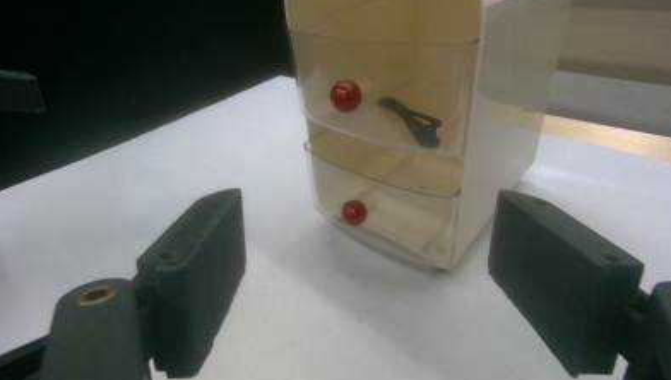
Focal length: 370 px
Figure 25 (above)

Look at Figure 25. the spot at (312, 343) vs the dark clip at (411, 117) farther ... The spot at (312, 343)
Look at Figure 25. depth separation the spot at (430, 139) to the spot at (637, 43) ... 102.9 centimetres
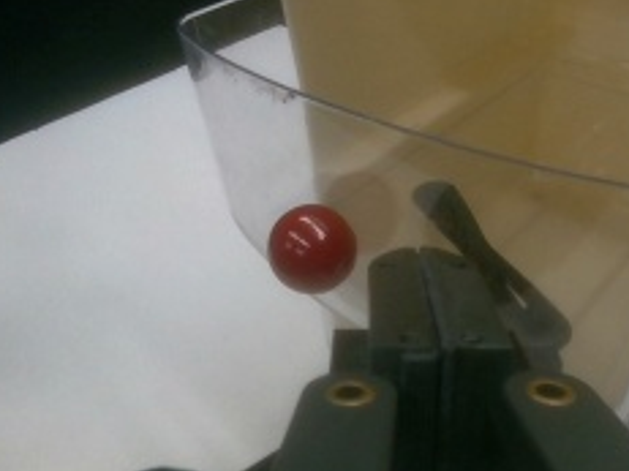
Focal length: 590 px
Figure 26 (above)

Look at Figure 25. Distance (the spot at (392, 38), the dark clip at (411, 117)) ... 15.3 centimetres
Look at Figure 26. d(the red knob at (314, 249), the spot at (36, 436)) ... 20.7 centimetres
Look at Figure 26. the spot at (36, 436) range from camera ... 25.5 centimetres
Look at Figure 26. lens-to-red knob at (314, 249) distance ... 10.4 centimetres
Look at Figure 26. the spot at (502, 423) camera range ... 6.4 centimetres
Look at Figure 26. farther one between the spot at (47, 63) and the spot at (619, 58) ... The spot at (47, 63)
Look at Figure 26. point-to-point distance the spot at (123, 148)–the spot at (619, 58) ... 32.8 centimetres
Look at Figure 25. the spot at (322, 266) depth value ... 28.7 centimetres
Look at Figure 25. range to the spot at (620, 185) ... 32.7 centimetres
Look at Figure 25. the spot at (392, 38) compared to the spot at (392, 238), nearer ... The spot at (392, 238)
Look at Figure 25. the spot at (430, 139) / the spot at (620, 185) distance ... 23.9 centimetres
